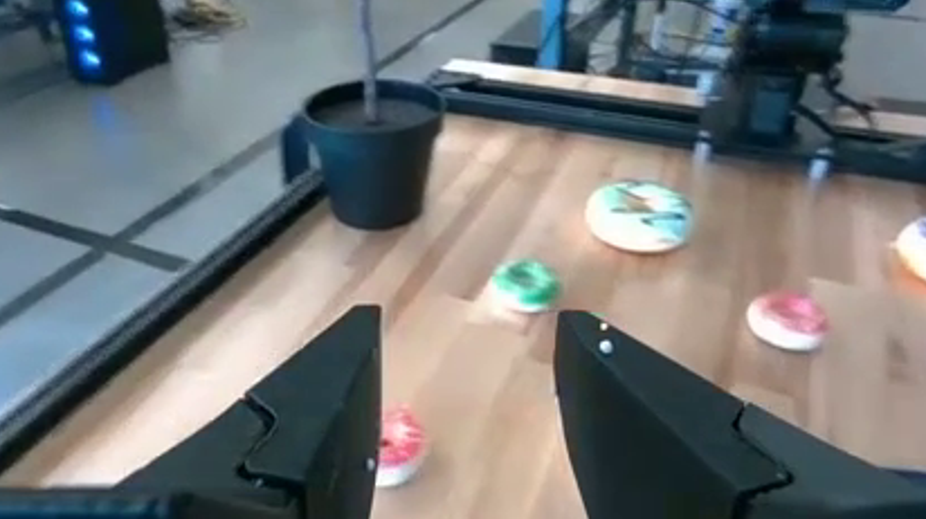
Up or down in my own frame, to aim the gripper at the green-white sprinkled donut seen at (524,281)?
down
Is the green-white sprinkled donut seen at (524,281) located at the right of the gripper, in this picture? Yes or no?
yes
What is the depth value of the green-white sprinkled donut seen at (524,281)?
roughly 540 mm
